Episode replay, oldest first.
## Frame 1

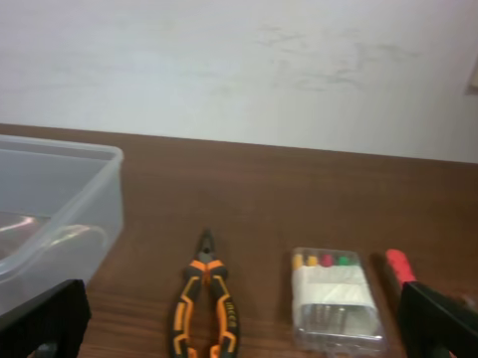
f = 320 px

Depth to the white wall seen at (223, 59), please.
55.7 centimetres
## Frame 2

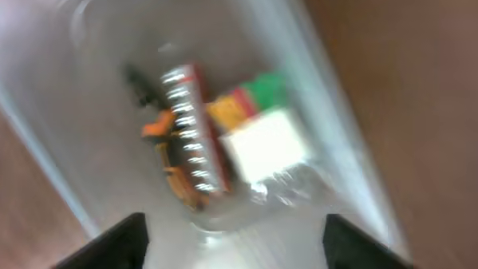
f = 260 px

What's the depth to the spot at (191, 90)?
25.3 centimetres
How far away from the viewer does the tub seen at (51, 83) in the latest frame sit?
26.3 centimetres
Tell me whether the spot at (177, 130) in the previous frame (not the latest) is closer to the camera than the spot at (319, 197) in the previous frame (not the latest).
No
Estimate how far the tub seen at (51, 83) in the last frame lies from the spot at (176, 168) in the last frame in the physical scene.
15.9 centimetres
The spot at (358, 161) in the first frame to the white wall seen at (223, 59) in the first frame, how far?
30.1 centimetres
